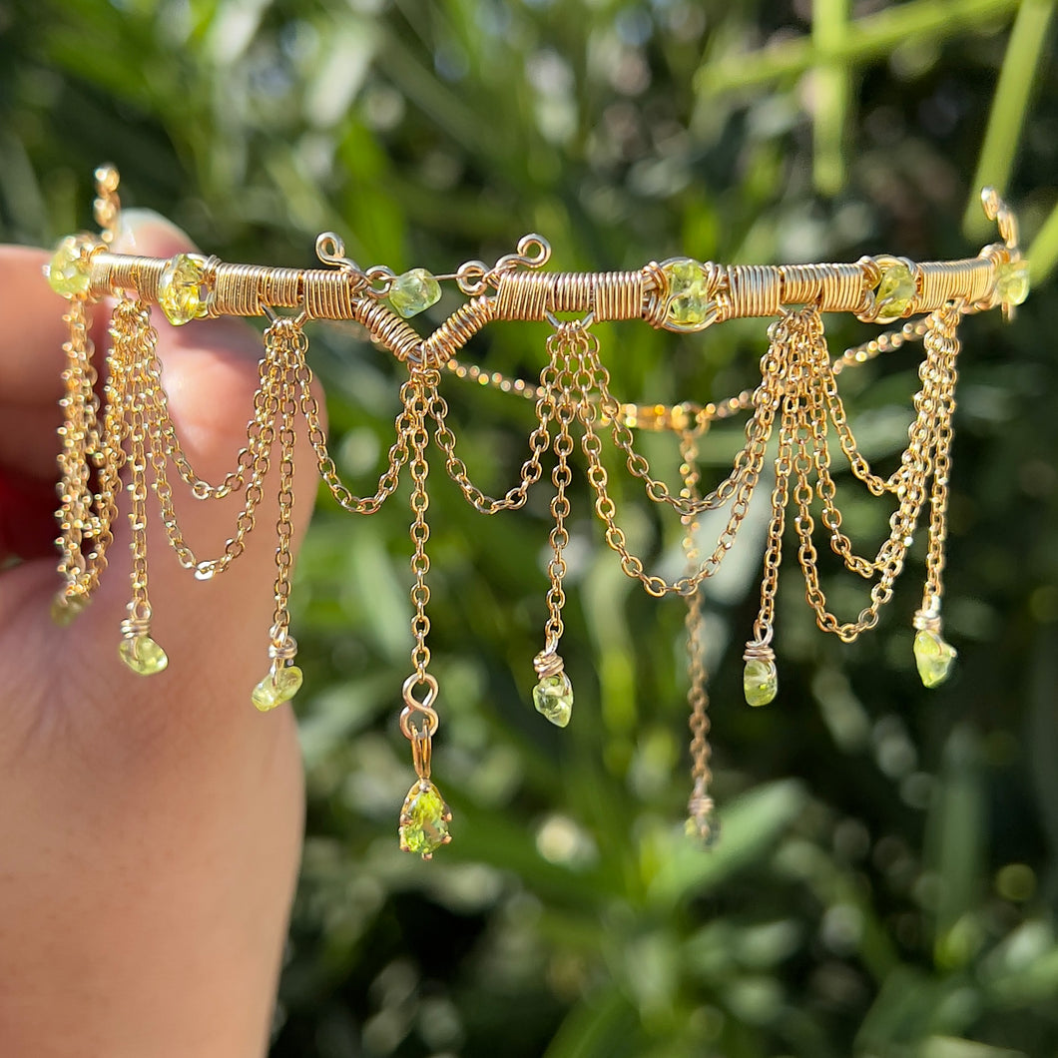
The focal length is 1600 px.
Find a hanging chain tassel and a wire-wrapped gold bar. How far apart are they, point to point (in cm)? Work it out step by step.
Hanging chain tassel: at (423, 794), depth: about 16.7 cm
Wire-wrapped gold bar: at (579, 293), depth: about 15.8 cm
Gap across the image: about 5.4 cm
Depth gap = 16.7 - 15.8 = 0.9 cm
Total distance = sqrt(gap across the image^2 + depth gap^2) = sqrt(5.4^2 + 0.9^2) = 5.5 cm
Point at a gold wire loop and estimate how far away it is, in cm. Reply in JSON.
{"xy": [418, 705], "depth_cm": 16.7}
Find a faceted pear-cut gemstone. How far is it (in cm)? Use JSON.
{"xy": [424, 820], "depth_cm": 16.7}
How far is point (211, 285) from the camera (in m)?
0.16
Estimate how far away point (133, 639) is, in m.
0.16
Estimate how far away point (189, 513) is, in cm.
16.5
